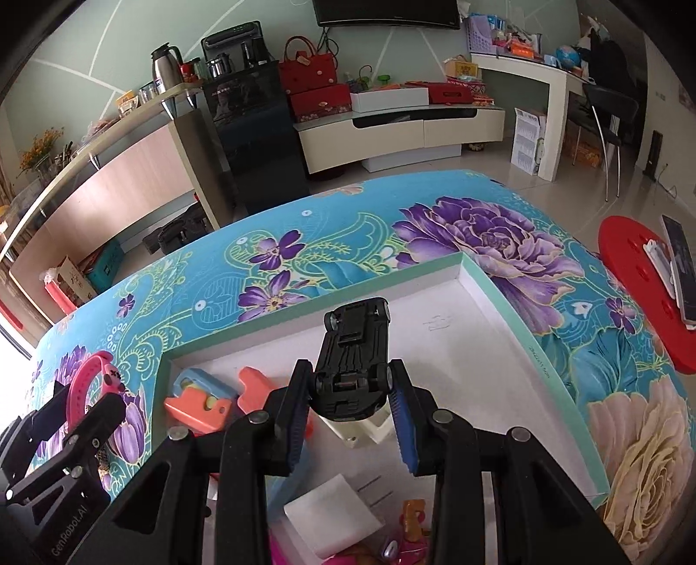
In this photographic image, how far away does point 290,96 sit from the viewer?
1002 millimetres

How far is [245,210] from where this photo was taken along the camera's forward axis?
1.255 m

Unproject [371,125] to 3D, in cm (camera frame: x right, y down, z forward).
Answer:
(12.1, -84.9, 110.0)

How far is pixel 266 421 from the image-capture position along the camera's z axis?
0.074 meters

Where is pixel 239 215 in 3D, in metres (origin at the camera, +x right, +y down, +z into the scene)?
(-0.545, -0.426, 1.235)

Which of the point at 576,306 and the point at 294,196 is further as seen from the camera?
the point at 294,196

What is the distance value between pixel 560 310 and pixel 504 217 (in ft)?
0.479

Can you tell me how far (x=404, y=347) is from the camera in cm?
20.0

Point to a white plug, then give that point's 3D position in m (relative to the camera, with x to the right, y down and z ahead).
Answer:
[332,515], at (-0.008, 0.117, 0.109)

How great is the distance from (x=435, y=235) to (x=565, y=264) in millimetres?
156

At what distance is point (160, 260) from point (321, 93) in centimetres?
119.8

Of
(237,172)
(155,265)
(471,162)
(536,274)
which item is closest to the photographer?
(536,274)

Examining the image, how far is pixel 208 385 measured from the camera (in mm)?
184

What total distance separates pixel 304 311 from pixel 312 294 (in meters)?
0.042

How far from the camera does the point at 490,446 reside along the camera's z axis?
6.4 centimetres

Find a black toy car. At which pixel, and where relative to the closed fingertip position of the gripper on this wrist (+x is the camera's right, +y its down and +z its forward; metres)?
(354, 361), offset (0.002, -0.008, -0.011)

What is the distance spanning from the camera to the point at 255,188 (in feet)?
3.668

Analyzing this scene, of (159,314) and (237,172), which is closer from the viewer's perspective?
(159,314)

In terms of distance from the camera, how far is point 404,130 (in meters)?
1.145

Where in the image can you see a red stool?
(639, 278)
